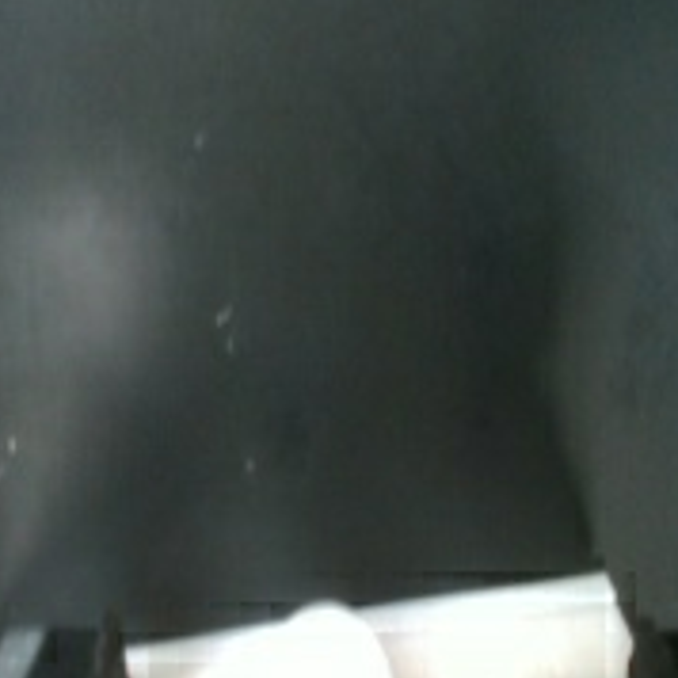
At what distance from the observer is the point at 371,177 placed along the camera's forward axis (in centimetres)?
8.8

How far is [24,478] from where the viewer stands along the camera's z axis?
0.09 m

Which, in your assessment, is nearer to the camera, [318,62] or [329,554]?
[318,62]

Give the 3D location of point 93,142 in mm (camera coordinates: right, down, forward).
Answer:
(-33, -15, 82)

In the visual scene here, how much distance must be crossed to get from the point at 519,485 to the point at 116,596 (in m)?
0.07

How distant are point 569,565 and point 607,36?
4.9 cm

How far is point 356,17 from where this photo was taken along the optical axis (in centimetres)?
8.2

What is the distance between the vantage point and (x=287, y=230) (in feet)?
0.29

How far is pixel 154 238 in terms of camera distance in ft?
0.28

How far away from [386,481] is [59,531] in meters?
0.05

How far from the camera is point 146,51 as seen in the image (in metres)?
0.08

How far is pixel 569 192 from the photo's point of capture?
0.305ft

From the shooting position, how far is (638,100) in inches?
3.58

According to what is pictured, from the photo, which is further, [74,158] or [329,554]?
[329,554]

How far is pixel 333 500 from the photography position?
0.10 m

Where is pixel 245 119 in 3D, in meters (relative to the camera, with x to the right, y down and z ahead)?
(-0.013, -0.017, 0.084)

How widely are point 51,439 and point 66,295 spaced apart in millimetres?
14

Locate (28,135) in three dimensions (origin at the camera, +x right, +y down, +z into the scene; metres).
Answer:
(-0.041, -0.015, 0.081)

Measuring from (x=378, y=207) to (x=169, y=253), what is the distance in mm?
31
